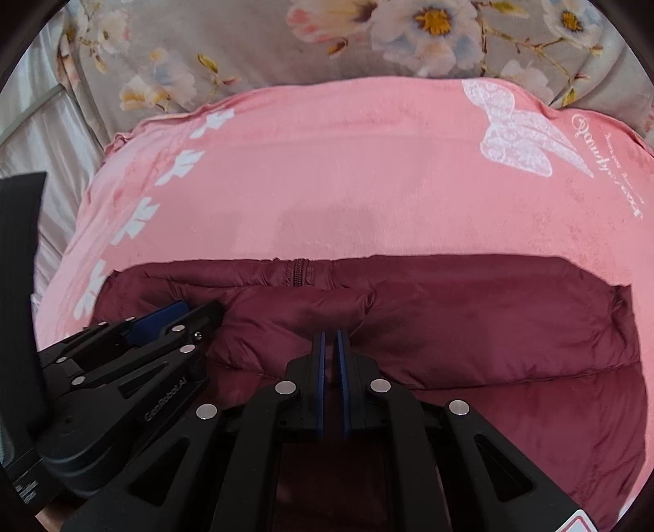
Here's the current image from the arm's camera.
Measured from the camera, the spot at column 515, row 284 is 11 cm away.
Between the spot at column 379, row 91 and the spot at column 310, row 86, the one more in the foreground is the spot at column 379, row 91.
As the crow flies, the spot at column 310, row 86 to the spot at column 530, row 303 is 53 cm.
Comparing the spot at column 530, row 303 and the spot at column 295, row 231, the more distant object is the spot at column 295, row 231.
Looking through the camera, the spot at column 249, row 140 is about 40 cm away.
The real-world distance between the spot at column 269, row 177 and the spot at column 515, row 284 is approximately 29 cm.
